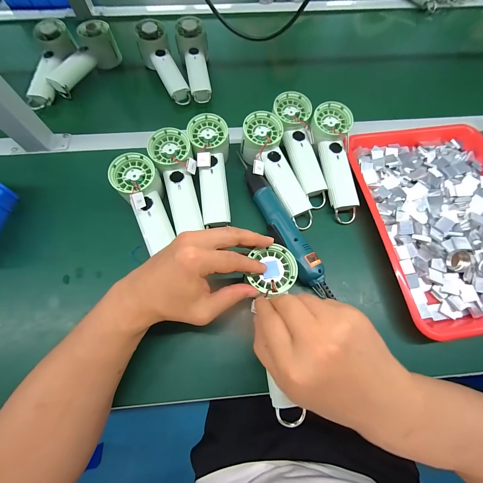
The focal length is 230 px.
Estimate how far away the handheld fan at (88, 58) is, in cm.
46.6
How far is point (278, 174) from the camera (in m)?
0.348
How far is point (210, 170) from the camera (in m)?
0.327
